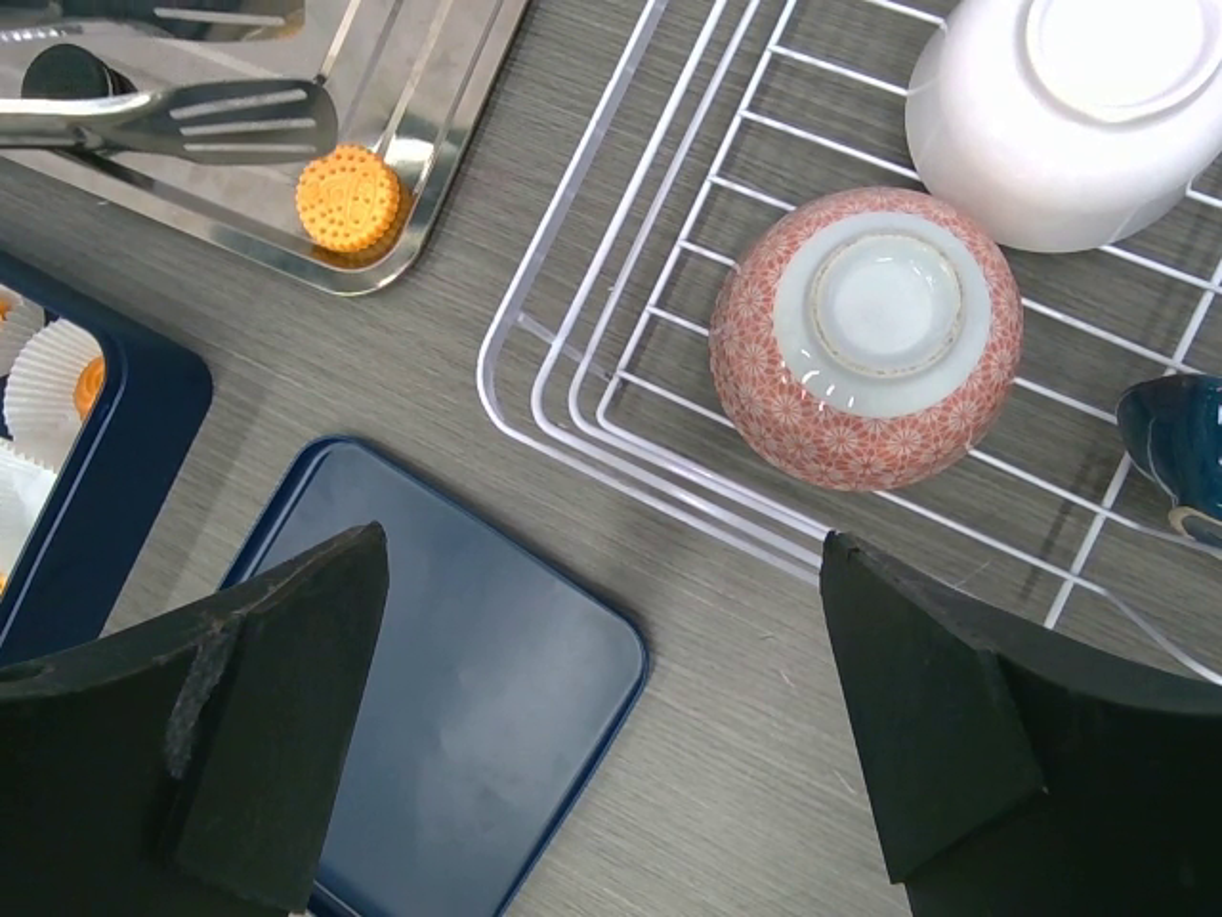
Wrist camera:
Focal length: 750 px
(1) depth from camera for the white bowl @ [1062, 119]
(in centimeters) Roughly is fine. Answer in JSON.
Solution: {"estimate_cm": 24}
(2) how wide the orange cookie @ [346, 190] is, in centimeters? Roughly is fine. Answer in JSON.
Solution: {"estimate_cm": 5}
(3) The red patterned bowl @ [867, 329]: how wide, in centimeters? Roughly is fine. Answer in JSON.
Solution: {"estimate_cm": 11}
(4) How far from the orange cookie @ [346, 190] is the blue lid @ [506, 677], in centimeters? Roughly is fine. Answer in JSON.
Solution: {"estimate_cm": 23}
